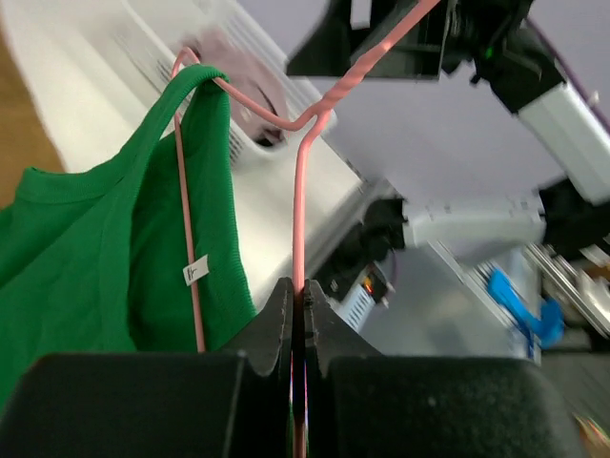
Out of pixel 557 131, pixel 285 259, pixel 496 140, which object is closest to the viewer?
pixel 557 131

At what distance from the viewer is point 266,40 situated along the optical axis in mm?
721

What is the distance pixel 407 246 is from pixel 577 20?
0.462m

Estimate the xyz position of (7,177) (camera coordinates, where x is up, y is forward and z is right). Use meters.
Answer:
(0.062, 0.415, -0.338)

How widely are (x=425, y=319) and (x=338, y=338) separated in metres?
0.720

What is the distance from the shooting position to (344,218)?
0.763 meters

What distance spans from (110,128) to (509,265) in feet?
3.566

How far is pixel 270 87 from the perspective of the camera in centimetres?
64.9

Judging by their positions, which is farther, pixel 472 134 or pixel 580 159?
pixel 472 134

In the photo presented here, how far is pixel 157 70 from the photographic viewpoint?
1.997 feet

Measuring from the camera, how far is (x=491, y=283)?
3.187 feet

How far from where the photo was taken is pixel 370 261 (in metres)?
0.647

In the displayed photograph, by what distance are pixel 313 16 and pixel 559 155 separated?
0.608m

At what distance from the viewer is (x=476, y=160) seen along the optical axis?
807mm

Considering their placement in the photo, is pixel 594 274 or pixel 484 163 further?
pixel 594 274

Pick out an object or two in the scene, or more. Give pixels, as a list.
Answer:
- wire (299,219)

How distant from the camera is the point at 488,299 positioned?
937 millimetres

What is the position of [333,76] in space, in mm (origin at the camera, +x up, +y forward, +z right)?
(156, 372, 27)
